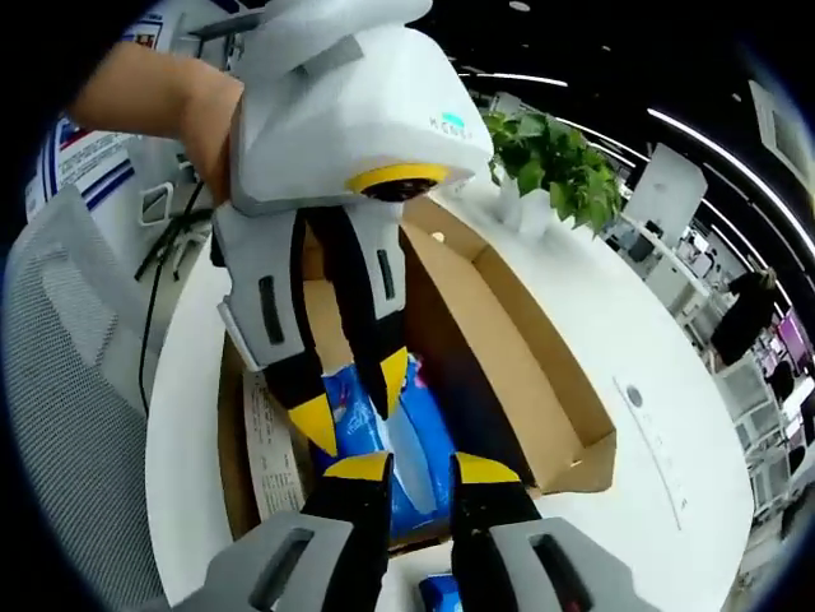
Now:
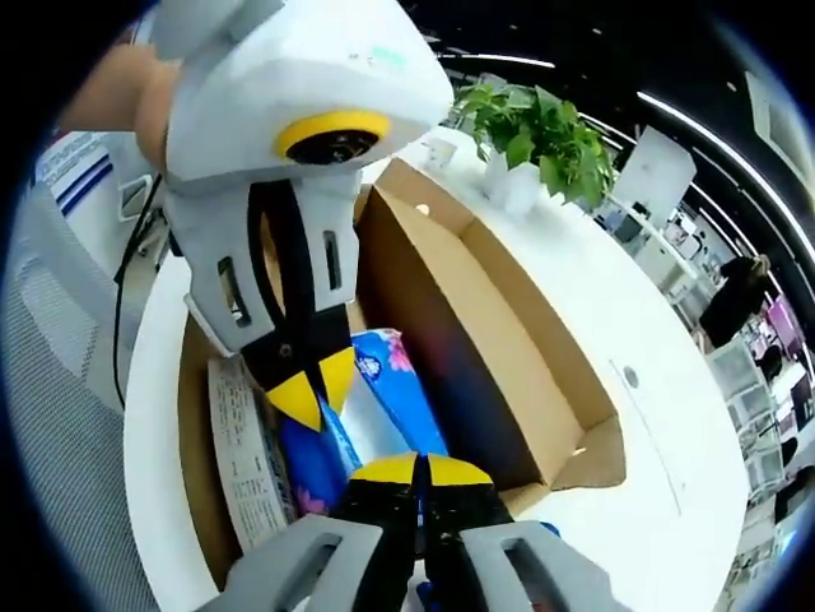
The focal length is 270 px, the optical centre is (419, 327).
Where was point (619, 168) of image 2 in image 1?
[632, 187]
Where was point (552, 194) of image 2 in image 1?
[562, 218]
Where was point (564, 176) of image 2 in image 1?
[574, 201]
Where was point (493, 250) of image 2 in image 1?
[503, 275]
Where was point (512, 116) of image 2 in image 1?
[524, 142]
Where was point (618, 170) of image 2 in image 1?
[631, 188]
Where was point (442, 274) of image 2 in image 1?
[454, 300]
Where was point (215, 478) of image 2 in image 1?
[245, 472]
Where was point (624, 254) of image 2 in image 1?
[634, 275]
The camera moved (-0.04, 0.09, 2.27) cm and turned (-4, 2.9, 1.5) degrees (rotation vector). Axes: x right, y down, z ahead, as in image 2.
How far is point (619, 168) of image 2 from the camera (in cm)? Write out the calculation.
In image 1: (632, 187)
Lens distortion: too large to triangulate
Depth by eye ≈ 354.9 cm
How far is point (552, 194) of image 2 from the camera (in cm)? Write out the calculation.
In image 1: (562, 218)
Lens distortion: too large to triangulate
Depth by eye ≈ 46.3 cm
